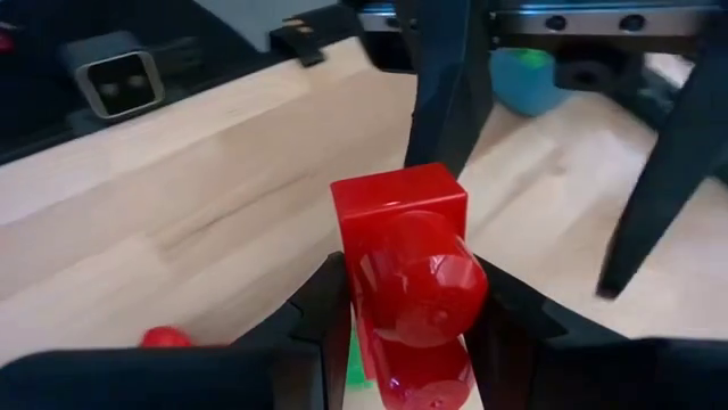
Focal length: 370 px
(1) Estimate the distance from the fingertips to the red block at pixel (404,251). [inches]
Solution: 1.7
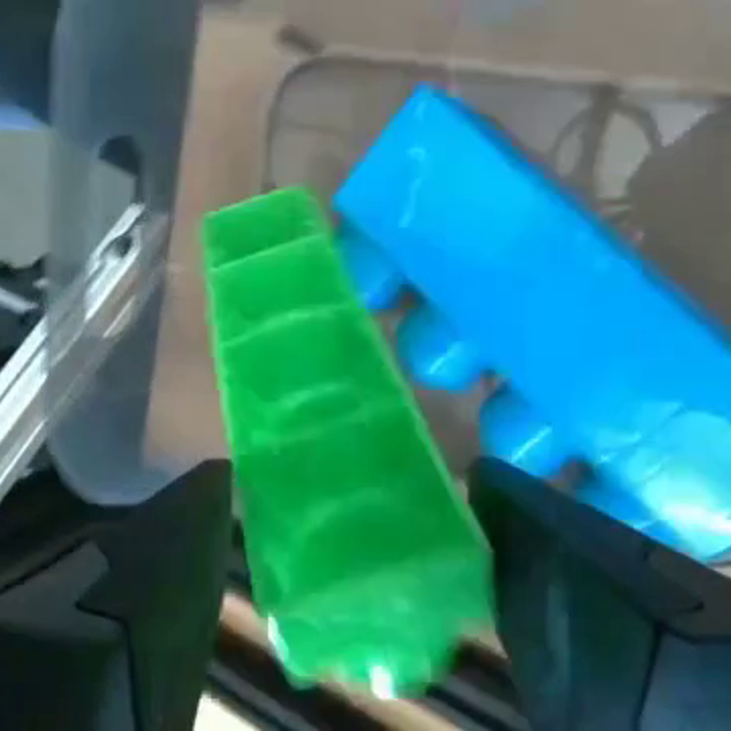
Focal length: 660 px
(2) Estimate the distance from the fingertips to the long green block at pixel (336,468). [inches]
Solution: 0.4
